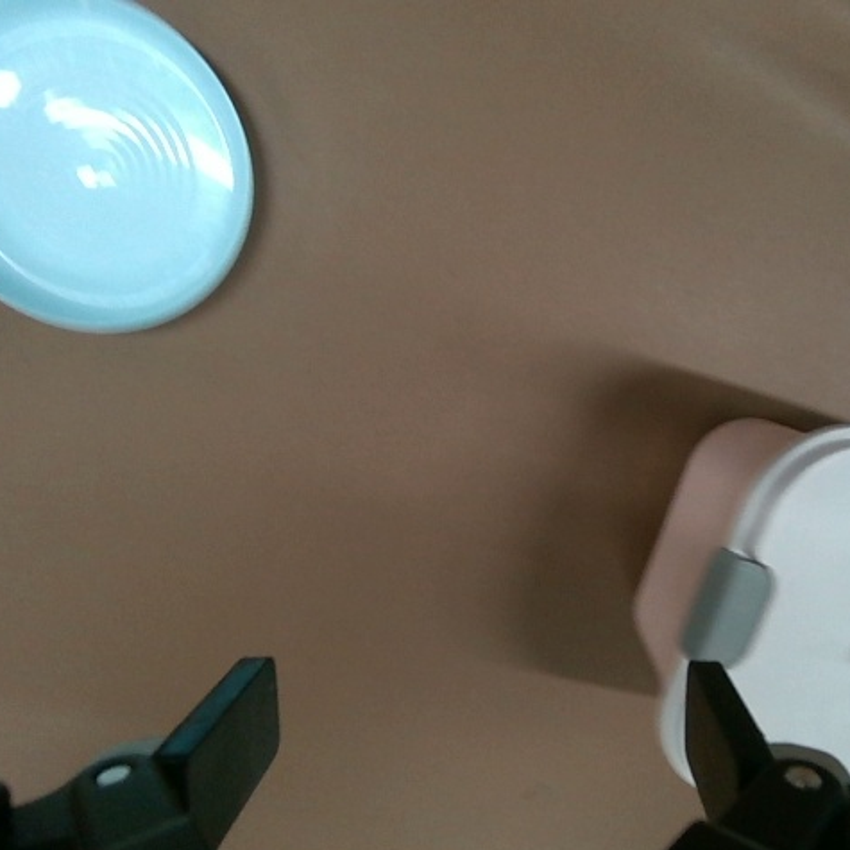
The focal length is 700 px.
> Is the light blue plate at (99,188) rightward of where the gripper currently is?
nope
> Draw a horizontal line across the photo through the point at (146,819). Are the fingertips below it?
nope
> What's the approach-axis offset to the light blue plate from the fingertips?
26 centimetres
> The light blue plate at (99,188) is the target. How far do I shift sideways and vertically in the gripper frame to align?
24 centimetres to the left / 19 centimetres up
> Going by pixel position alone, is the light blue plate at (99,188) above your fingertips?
yep
